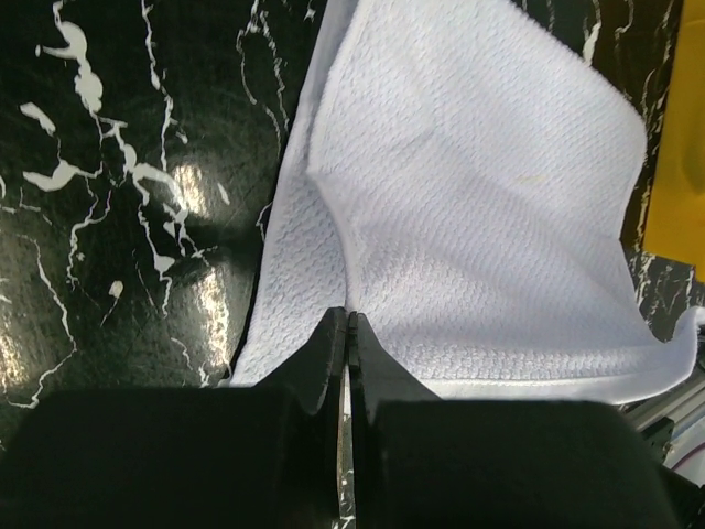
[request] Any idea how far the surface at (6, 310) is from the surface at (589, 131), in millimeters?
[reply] 339 millimeters
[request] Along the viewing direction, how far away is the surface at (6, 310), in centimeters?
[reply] 15.8 centimeters
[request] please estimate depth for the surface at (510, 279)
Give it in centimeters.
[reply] 25.5 centimeters
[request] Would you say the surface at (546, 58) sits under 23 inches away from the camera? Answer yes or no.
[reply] Yes
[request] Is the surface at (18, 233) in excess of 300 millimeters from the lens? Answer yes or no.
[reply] No
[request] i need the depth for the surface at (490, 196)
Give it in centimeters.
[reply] 26.0 centimeters
